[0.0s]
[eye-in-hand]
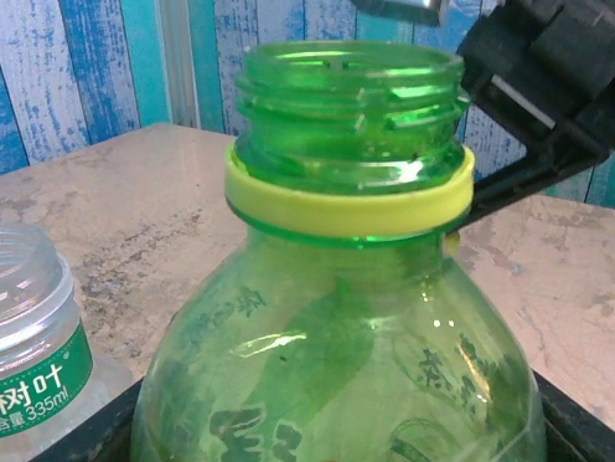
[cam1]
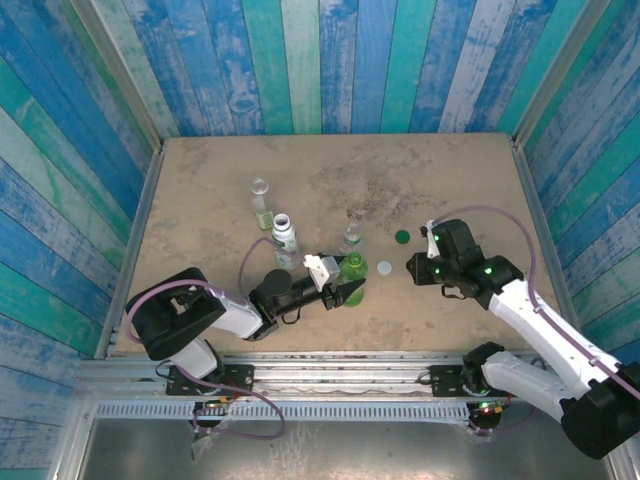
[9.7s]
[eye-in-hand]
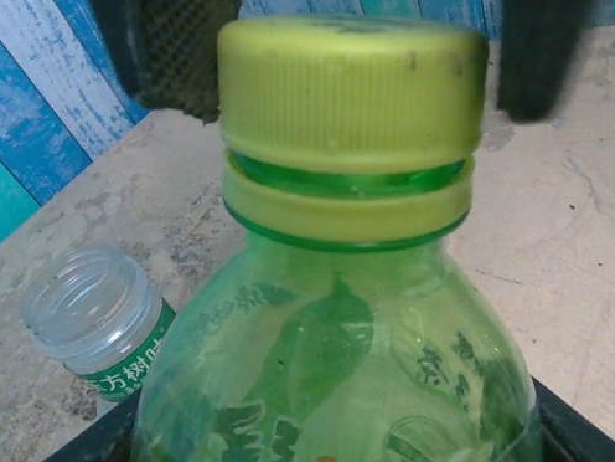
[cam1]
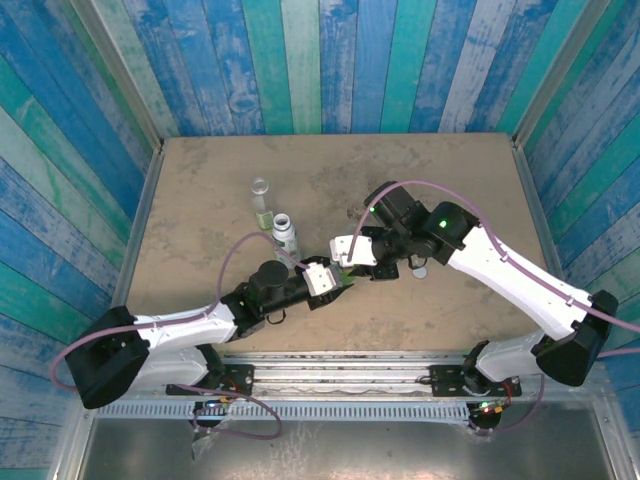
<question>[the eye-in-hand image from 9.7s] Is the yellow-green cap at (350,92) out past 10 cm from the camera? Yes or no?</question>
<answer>no</answer>
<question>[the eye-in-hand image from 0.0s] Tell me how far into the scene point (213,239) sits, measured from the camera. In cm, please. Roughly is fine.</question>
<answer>46</answer>
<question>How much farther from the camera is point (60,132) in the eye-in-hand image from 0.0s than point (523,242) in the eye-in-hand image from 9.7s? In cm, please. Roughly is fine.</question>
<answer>35</answer>
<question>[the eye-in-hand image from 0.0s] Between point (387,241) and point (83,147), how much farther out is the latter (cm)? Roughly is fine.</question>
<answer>64</answer>
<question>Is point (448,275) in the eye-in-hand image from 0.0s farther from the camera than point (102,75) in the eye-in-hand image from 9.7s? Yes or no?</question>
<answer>no</answer>
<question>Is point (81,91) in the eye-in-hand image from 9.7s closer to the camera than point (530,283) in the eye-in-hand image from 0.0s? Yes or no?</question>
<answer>no</answer>
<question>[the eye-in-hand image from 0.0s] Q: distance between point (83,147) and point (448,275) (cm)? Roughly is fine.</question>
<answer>73</answer>
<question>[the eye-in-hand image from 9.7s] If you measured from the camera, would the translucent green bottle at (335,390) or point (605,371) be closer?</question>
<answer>translucent green bottle at (335,390)</answer>
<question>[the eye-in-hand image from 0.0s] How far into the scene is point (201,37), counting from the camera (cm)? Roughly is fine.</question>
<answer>78</answer>
